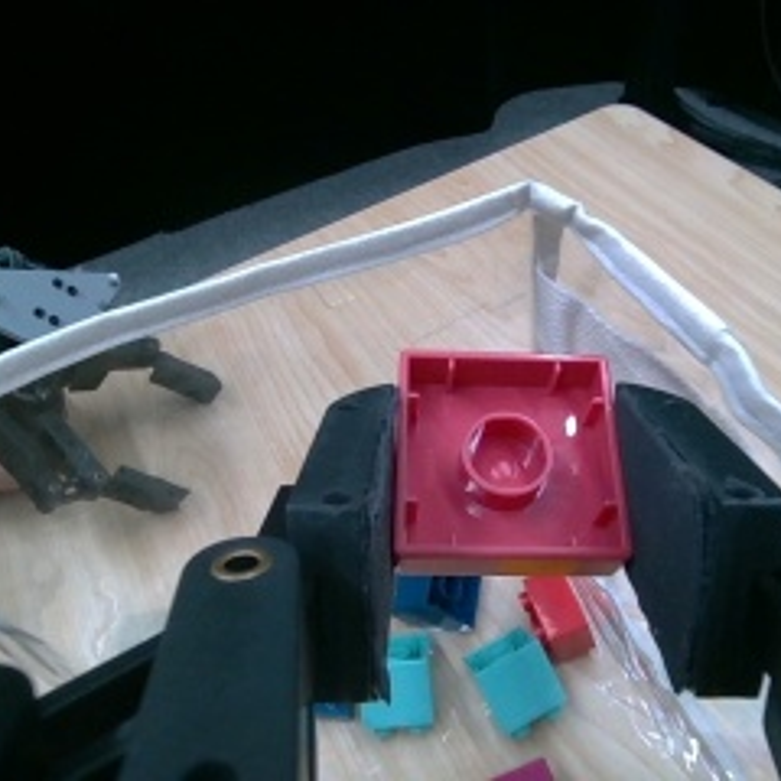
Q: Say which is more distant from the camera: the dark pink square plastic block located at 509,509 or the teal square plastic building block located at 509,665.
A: The teal square plastic building block, it's more distant.
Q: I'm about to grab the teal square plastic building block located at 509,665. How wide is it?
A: I'd put it at 3 cm.
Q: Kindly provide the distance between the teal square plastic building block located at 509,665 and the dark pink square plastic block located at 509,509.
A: 23 cm or so.
